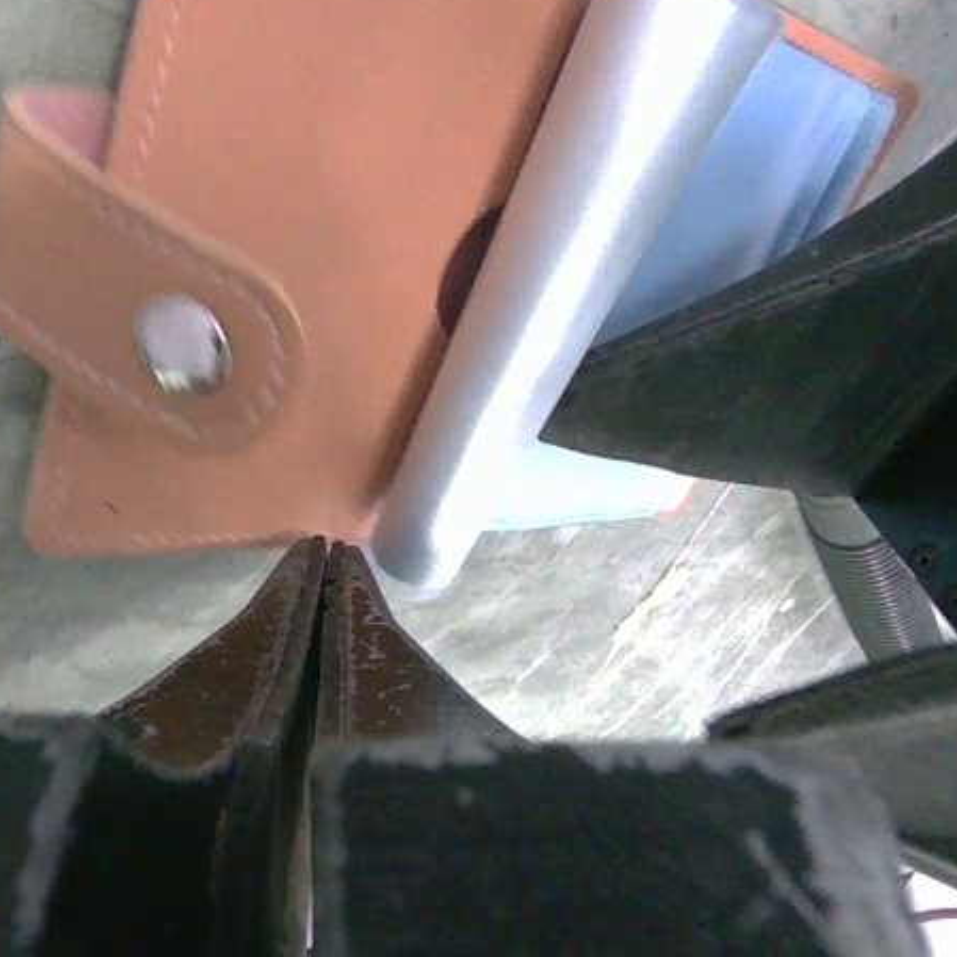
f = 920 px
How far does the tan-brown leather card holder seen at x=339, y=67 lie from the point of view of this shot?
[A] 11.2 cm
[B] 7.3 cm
A
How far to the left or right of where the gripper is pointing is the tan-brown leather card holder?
0.3 cm to the right
